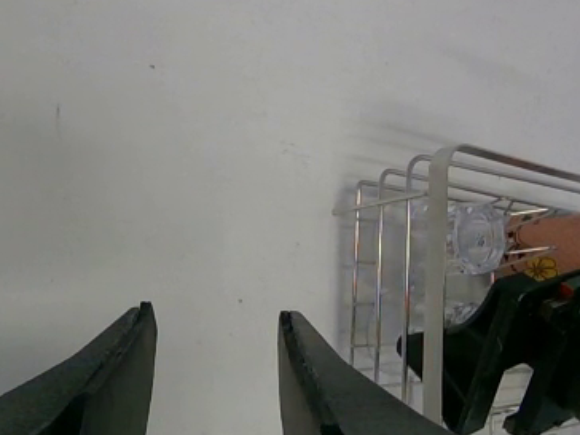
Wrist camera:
farther object (the point at 247,86 | the point at 564,185) - the point at 564,185
the point at 211,238 depth from viewpoint - 399 millimeters
the point at 203,43 z distance from camera - 406 millimeters
